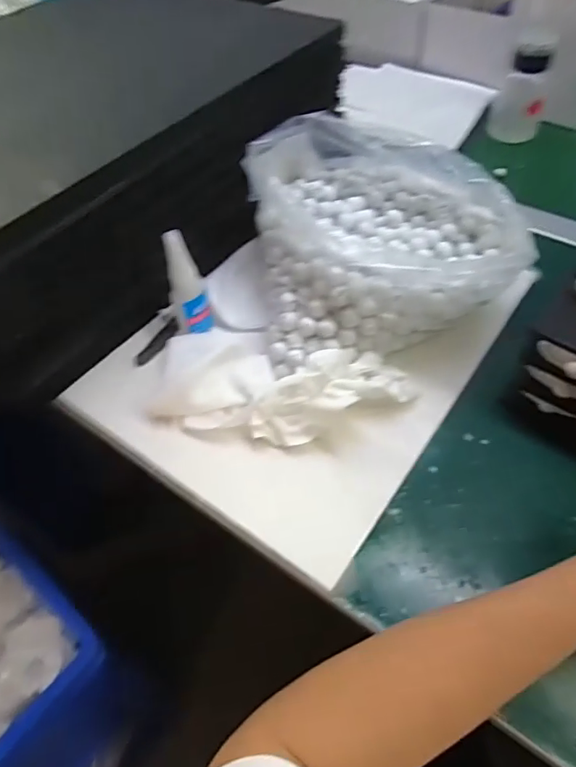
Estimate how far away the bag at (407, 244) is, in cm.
46.9
